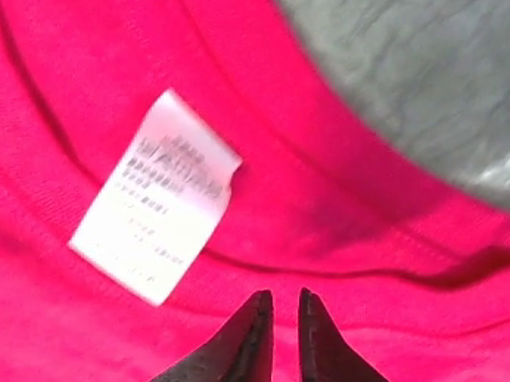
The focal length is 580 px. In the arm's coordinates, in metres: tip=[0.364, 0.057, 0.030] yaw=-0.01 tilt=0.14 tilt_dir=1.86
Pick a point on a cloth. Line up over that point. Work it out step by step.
Cloth: pixel (9, 22)
Going straight down, the gripper lands at: (289, 262)
Error right in the picture ≈ -0.055 m
Error up in the picture ≈ 0.068 m
Picture right, in the arm's axes = (cos(yaw), sin(yaw)) = (cos(-0.01), sin(-0.01)) = (1.000, -0.010)
Picture up, in the arm's axes = (-sin(yaw), cos(yaw)) = (0.010, 1.000)
Move = error right · picture right + error up · picture up = -0.055 · (1.000, -0.010) + 0.068 · (0.010, 1.000) = (-0.054, 0.069) m
New position = tip + move = (0.364, 0.057) + (-0.054, 0.069) = (0.310, 0.126) m
Length of the move = √((-0.054)² + 0.069²) = 0.088 m
Lined up already (within 0.02 m)? 0.088 ≥ 0.02, so no
